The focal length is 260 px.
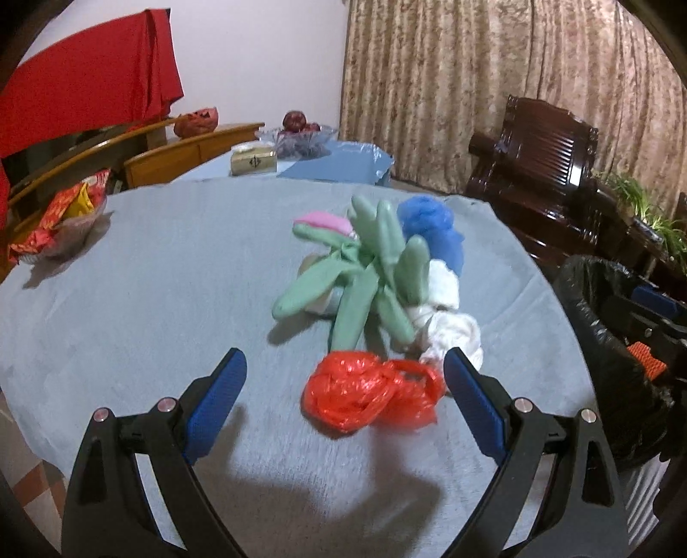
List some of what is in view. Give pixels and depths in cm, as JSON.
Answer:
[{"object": "counter", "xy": [150, 279], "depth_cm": 26.4}, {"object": "crumpled red bag", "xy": [365, 393], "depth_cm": 14.1}]

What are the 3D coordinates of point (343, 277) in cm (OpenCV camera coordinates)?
(-0.2, -0.4, 20.7)

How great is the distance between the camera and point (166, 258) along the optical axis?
301mm

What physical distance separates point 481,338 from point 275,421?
0.186 meters

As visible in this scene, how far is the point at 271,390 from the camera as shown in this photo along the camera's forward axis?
0.569 ft

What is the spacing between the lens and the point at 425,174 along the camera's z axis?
208.5cm

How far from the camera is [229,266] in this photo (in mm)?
289

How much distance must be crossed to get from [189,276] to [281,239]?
0.421 feet

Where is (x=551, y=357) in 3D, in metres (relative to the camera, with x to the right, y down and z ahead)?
(0.189, 0.069, 0.181)

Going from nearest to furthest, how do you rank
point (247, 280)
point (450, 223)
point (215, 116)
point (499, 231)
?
point (450, 223)
point (247, 280)
point (499, 231)
point (215, 116)

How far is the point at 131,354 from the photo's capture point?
179 mm

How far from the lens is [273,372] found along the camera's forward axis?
7.32 inches

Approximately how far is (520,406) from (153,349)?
26.2cm

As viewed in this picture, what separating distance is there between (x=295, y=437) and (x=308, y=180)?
49.1cm

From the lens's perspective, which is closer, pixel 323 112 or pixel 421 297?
pixel 421 297

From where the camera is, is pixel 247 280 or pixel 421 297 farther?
pixel 247 280

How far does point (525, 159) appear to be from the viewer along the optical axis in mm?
1304

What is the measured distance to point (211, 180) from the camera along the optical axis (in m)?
0.540
